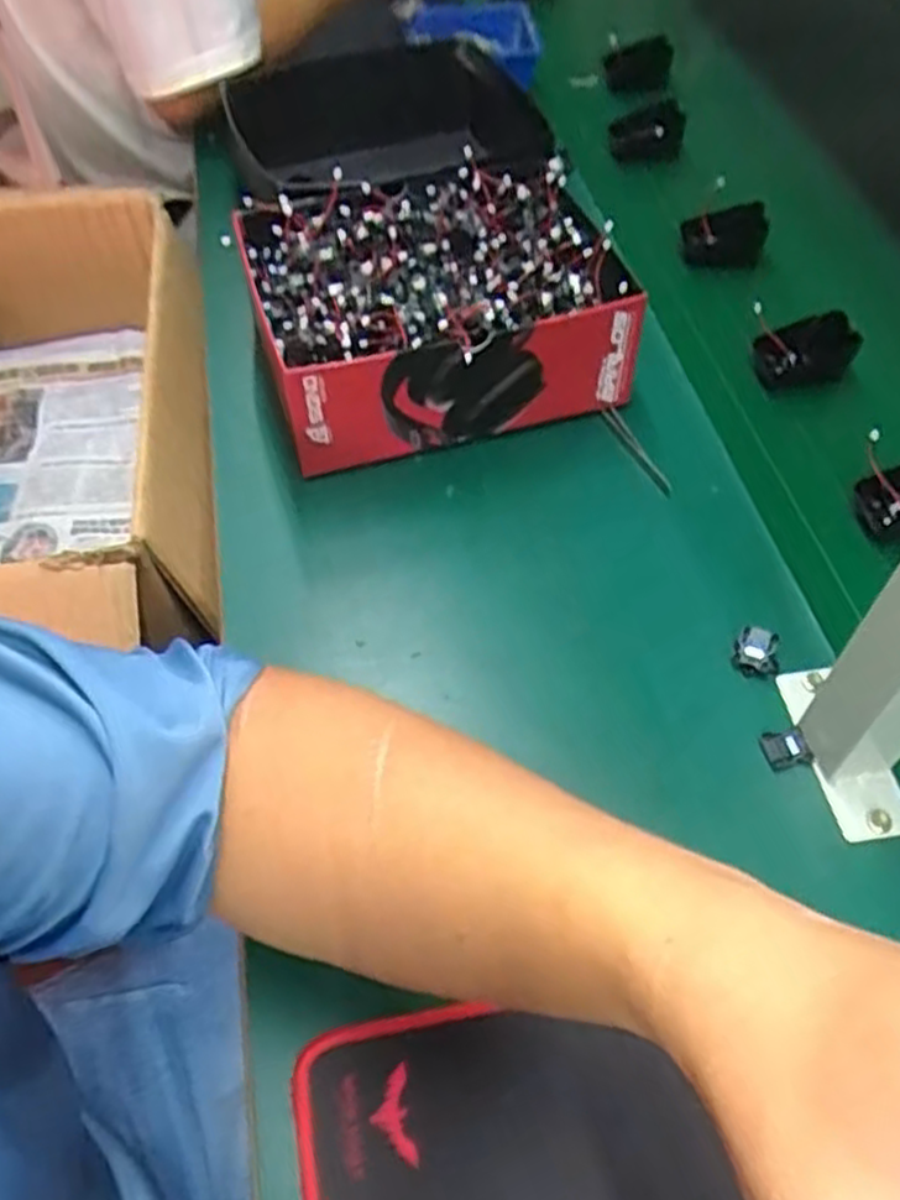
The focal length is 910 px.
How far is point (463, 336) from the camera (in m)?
0.597
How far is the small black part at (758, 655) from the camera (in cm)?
52.7
